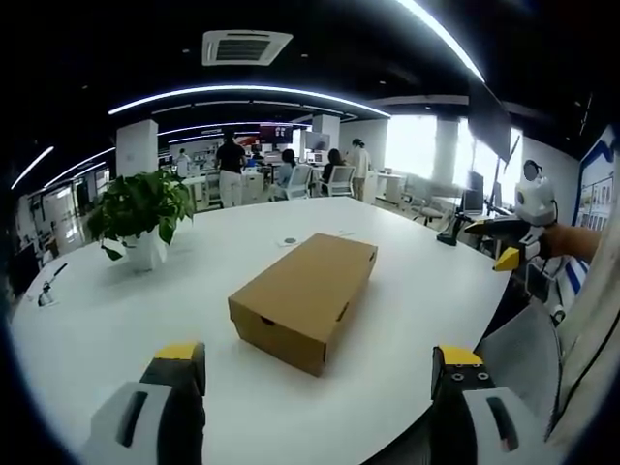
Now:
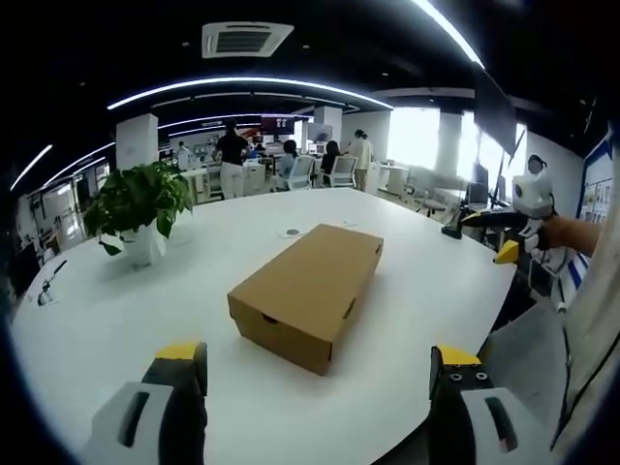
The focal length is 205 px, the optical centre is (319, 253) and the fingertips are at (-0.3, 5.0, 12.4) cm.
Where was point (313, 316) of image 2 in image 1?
[308, 318]
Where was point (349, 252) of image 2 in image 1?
[344, 260]
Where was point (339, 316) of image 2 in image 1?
[332, 319]
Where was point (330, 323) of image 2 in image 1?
[324, 325]
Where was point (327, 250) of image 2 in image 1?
[323, 258]
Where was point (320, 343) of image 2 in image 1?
[314, 344]
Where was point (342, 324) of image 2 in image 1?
[335, 326]
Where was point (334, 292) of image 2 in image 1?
[329, 297]
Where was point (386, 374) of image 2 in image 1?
[380, 376]
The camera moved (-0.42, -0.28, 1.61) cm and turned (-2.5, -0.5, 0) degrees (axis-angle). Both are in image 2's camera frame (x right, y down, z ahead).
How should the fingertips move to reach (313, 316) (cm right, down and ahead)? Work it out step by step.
Same point in image 1: (308, 318)
Lens distortion: small
Corrected for the turn = (308, 318) rotated by (2.5, 0.5, 0) degrees = (310, 308)
Shift in y = 308 - 316 = -8 px, too small to triangulate
Depth ≈ 23.4 cm
Right of the camera ≈ -0.7 cm
Down from the camera ≈ 7.4 cm
From the fingertips = (right, down, depth) - fingertips = (-0.7, 7.4, 23.4) - (-0.3, 5.0, 12.4) = (-0.4, 2.4, 11.0) cm
Would the fingertips close on that exact spot? no
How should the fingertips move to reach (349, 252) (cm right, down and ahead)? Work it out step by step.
Same point in image 1: (344, 260)
Lens distortion: small
Corrected for the turn = (344, 260) rotated by (2.5, 0.5, 0) degrees = (346, 251)
Shift in x = 346 - 349 = -3 px, too small to triangulate
Depth ≈ 37.1 cm
Right of the camera = (x - centre x) * depth / focal length = (349 - 319) * 37.1 / 205 = 5.4 cm
Down from the camera = (y - centre y) * depth / focal length = (252 - 253) * 37.1 / 205 = -0.2 cm
From the fingertips = (right, down, depth) - fingertips = (5.4, -0.2, 37.1) - (-0.3, 5.0, 12.4) = (5.7, -5.2, 24.7) cm
Would the fingertips close on that exact spot? no
